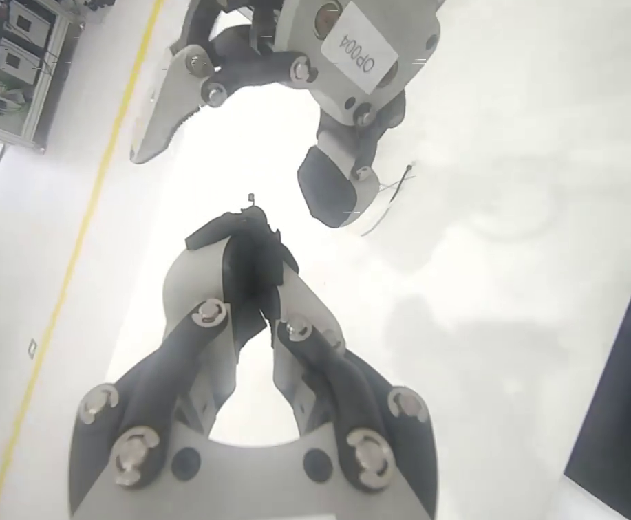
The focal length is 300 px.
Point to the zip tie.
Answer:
(250,201)

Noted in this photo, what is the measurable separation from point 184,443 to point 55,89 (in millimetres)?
3551

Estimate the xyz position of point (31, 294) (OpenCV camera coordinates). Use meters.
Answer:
(-2.305, 0.289, 2.088)

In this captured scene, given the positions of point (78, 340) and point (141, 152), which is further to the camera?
point (78, 340)

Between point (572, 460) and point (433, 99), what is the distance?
354 millimetres

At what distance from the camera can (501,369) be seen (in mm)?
310

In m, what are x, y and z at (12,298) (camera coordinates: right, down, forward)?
(-2.637, 0.347, 2.206)

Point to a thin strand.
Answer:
(395, 195)

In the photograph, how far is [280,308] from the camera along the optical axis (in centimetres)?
9.9

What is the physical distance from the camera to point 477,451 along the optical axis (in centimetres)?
30.9

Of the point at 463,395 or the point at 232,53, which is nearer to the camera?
the point at 232,53

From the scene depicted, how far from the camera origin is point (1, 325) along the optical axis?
7.325 feet

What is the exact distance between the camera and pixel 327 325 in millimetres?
98

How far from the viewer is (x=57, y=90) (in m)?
2.28

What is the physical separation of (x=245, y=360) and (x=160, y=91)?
0.37 meters

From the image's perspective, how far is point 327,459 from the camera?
66 millimetres

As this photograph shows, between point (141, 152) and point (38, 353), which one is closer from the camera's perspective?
point (141, 152)

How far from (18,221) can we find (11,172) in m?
0.65

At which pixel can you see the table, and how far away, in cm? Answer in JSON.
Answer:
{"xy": [519, 126], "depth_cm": 32.6}

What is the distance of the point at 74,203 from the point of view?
198.5 centimetres
